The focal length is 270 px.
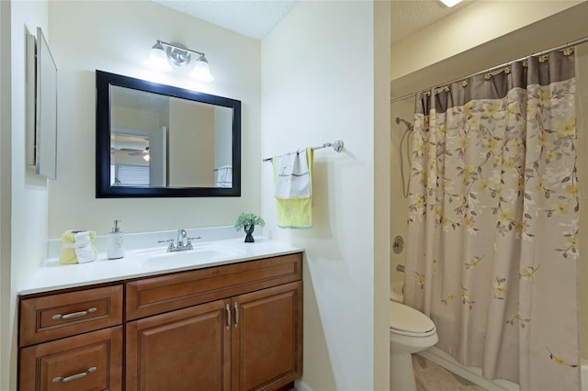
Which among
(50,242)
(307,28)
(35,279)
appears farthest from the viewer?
(307,28)

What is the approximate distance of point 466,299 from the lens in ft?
6.15

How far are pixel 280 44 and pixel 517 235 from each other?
2.03 meters

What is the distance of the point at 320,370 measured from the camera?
5.16ft

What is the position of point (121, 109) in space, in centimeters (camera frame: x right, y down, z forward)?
(-106, -53, 168)

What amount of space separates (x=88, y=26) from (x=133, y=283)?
153 cm

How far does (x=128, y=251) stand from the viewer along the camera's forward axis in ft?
5.46

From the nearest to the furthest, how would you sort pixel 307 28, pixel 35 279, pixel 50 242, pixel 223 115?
pixel 35 279
pixel 50 242
pixel 307 28
pixel 223 115

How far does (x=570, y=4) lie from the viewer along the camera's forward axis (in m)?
1.27

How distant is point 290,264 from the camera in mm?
1676

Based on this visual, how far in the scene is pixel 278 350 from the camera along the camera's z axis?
160cm

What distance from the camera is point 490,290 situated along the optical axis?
1777 millimetres

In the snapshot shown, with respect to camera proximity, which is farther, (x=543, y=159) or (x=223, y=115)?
(x=223, y=115)

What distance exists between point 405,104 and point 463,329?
6.51ft

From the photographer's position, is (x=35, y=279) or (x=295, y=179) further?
(x=295, y=179)

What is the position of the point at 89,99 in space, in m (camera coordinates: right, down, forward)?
(-1.20, -0.56, 1.59)

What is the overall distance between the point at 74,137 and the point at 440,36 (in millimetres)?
2362

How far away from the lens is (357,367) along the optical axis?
1354 mm

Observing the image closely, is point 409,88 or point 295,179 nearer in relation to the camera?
point 295,179

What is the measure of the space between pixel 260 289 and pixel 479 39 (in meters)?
1.94

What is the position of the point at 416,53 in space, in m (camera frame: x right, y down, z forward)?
(0.89, -1.03, 1.96)

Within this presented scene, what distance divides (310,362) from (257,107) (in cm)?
187

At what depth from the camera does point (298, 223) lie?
5.32 ft
